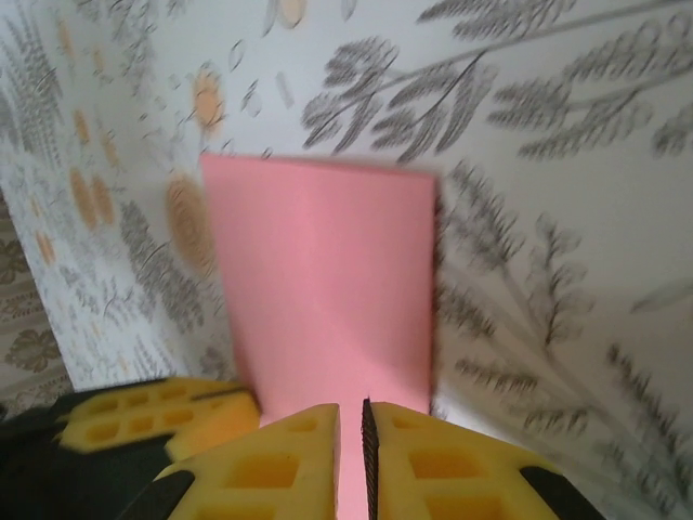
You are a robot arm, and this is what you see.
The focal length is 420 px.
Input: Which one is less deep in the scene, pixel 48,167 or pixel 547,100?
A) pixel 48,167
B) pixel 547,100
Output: B
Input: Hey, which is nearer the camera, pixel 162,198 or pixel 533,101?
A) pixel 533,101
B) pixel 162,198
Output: A
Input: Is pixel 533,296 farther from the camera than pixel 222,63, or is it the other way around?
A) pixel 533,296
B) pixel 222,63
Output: B
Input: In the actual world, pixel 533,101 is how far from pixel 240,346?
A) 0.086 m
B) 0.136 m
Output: B
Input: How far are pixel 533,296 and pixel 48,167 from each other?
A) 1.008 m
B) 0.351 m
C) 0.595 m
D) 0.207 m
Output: B
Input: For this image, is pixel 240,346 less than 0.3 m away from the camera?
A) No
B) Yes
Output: B
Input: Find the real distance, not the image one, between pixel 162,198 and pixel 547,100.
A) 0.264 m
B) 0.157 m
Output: B
